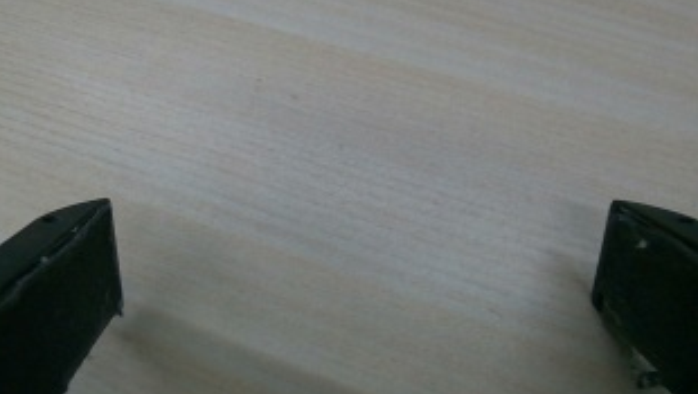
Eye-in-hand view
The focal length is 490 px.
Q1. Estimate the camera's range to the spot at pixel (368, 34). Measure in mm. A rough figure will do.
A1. 127 millimeters

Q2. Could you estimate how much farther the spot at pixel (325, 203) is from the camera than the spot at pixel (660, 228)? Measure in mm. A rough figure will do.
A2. 32 millimeters

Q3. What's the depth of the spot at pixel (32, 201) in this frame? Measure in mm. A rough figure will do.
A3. 107 millimeters

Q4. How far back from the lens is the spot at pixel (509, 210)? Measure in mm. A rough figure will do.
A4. 108 millimeters

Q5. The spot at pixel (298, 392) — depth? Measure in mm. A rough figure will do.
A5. 93 millimeters

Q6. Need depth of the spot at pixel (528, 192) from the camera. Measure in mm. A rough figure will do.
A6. 110 millimeters

